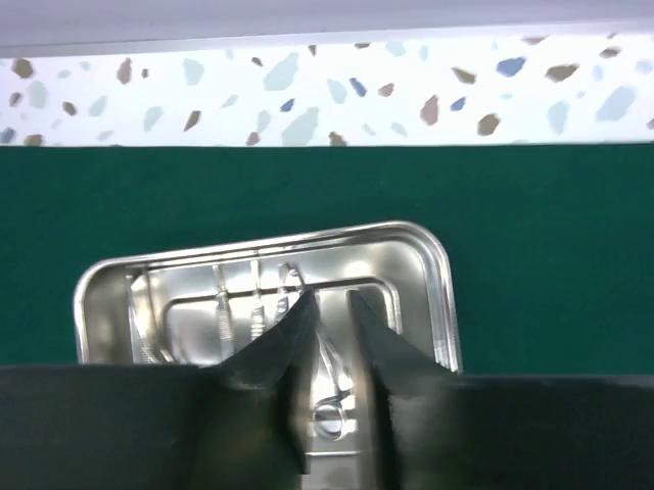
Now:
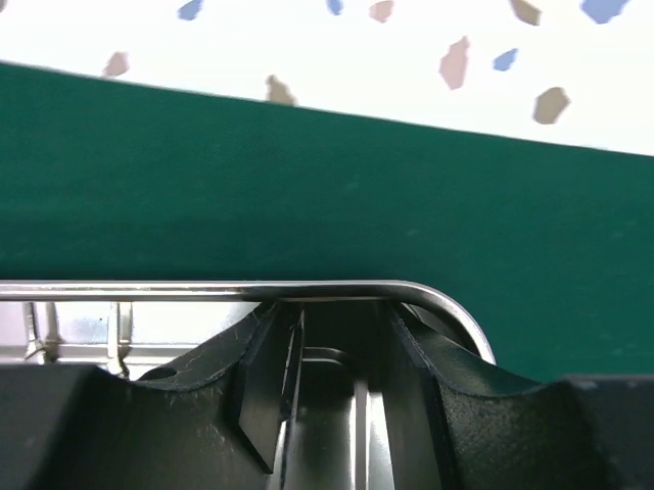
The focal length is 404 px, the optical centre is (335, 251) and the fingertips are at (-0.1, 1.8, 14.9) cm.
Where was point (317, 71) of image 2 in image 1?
[356, 126]
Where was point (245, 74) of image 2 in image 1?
[318, 133]
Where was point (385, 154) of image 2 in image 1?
[397, 164]
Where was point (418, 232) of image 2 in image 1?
[421, 204]
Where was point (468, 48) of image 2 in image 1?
[438, 101]
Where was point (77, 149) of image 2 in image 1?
[237, 184]
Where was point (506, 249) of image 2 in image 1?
[473, 207]
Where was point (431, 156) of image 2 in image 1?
[422, 162]
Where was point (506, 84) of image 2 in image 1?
[461, 116]
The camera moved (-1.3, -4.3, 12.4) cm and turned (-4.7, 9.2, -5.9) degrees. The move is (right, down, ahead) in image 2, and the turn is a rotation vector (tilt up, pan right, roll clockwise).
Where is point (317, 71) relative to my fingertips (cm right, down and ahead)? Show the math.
Match in image 1: (356, 126)
Lens distortion: small, but the shift is too small to rely on once the turn is undone
Estimated depth ≈ 15.0 cm
Right of the camera = (x − centre x) × depth ÷ focal length = (317 − 335) × 15.0 ÷ 404 = -0.7 cm
Down from the camera = (y − centre y) × depth ÷ focal length = (71 − 251) × 15.0 ÷ 404 = -6.7 cm
From the fingertips = (right, down, depth) − fingertips = (-0.7, -6.7, 15.0) − (-0.1, 1.8, 14.9) = (-0.6, -8.5, 0.1) cm
Between the fingers? no
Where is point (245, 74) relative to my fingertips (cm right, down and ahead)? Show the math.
Match in image 1: (318, 133)
Lens distortion: small, but the shift is too small to rely on once the turn is undone
Estimated depth ≈ 15.0 cm
Right of the camera = (x − centre x) × depth ÷ focal length = (245 − 335) × 15.0 ÷ 404 = -3.3 cm
Down from the camera = (y − centre y) × depth ÷ focal length = (74 − 251) × 15.0 ÷ 404 = -6.6 cm
From the fingertips = (right, down, depth) − fingertips = (-3.3, -6.6, 15.0) − (-0.1, 1.8, 14.9) = (-3.2, -8.4, 0.1) cm
Between the fingers? no
